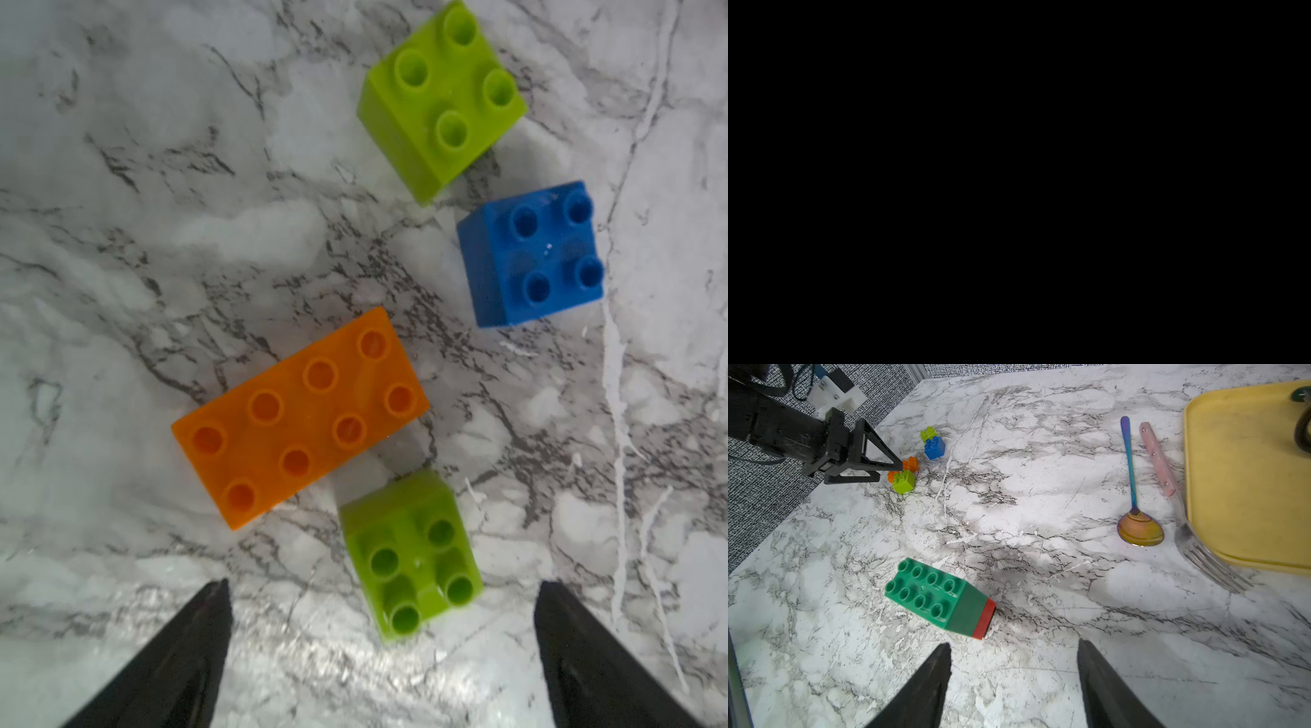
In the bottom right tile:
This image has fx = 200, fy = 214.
Operator: The fork at pixel (x=1194, y=540): still ahead of the fingertips after they advance 60 mm in the direction they face? Return a boolean.
Robot: true
Operator: Fingertips to the spoon at pixel (x=1139, y=528), what's the distance in mm? A rough figure will do. Number only.
Robot: 177
Operator: Relative to the gripper, is the fork at pixel (x=1194, y=540) on the left? Return a boolean.
Robot: false
Operator: how far is the fork at pixel (x=1194, y=540) off the gripper line vertically in the hand cam
[mm] A rough figure will do.
Robot: up by 7
